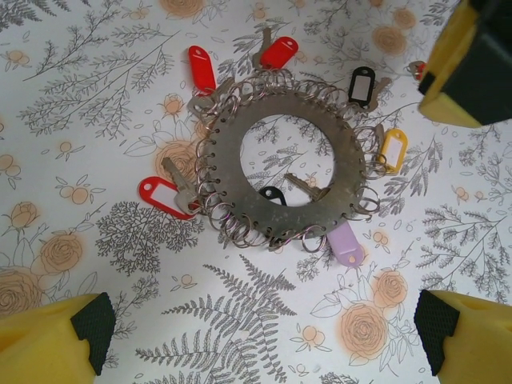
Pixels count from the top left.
(1) Which side of the lilac key tag seen at x=347, y=250 would you tap to send it away from the middle of the picture, left or right?
Solution: left
(2) Which way should the wrist shift in the image, right or left, to go from hovering above the red-tagged key seen at x=282, y=51 to hovering above the yellow key tag seen at x=395, y=143?
Solution: right
(3) Measured horizontally, which is nearer the right border of the photo: the red-tagged key seen at x=282, y=51 or the yellow key tag seen at x=395, y=143?
Solution: the yellow key tag
(4) Were the lilac key tag seen at x=347, y=250 moved across to the gripper's other side, would it appear right of the gripper in the image?
Solution: no
(5) Suppose the wrist-camera picture is spun 180 degrees. Of the yellow key tag seen at x=395, y=143 or the lilac key tag seen at x=347, y=250, which ends up closer to the image's top?
Solution: the lilac key tag
(6) If you rotated this photo by 180 degrees, would the red-tagged key seen at x=282, y=51 be the higher of the two, compared with the lilac key tag seen at x=347, y=250?
Solution: no
